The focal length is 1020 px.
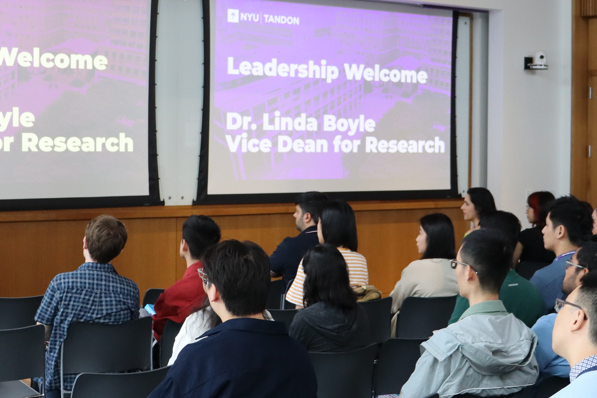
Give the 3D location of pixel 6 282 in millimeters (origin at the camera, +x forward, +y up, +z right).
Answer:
(7728, -636, -2221)

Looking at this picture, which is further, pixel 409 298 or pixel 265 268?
pixel 409 298

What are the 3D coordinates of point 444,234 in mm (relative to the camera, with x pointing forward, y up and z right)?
(5610, -191, 795)

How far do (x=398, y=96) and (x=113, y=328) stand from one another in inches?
233

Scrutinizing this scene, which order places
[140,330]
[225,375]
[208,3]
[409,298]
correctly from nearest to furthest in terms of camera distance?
[225,375], [140,330], [409,298], [208,3]

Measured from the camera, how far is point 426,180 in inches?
403

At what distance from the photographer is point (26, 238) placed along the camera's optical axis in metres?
7.77

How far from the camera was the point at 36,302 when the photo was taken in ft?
18.0

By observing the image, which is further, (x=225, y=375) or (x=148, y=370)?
(x=148, y=370)

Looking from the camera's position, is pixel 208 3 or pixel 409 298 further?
pixel 208 3

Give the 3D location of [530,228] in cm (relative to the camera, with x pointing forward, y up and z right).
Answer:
(751, -21, 168)

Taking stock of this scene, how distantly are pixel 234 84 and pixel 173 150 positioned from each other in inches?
31.8

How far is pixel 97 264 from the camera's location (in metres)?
4.67

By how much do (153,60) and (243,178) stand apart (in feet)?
4.38

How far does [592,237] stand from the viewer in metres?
6.14

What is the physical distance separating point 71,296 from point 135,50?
404cm

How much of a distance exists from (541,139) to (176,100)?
13.9 ft

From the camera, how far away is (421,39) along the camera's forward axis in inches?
396

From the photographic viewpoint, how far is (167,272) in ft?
28.1

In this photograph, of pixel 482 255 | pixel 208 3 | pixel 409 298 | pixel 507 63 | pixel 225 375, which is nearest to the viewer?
pixel 225 375

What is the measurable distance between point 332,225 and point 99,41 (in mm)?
3330

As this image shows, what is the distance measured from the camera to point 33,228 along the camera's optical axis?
25.6ft

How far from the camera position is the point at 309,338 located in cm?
426
